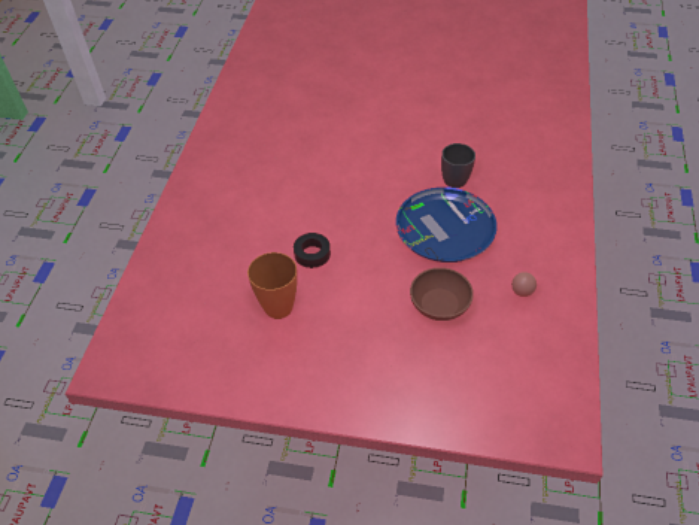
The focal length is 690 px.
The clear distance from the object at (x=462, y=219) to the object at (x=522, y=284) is 70 millimeters.
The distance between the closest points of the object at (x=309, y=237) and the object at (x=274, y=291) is 61 millimeters.
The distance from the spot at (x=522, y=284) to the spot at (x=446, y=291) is 114 millimeters.
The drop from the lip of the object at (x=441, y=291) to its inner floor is 28 millimeters.
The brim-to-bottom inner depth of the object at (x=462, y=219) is 13 millimeters.
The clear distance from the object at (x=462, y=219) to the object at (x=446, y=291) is 33 millimeters.
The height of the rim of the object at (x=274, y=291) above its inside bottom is 79 millimeters.
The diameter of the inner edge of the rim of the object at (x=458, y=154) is 53 millimeters.
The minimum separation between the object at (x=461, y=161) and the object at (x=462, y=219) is 13 millimeters.
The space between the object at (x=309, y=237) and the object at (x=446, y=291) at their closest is 148 millimeters.
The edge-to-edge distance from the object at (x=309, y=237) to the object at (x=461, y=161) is 241 millimeters.
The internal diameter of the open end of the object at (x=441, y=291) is 88 millimeters.
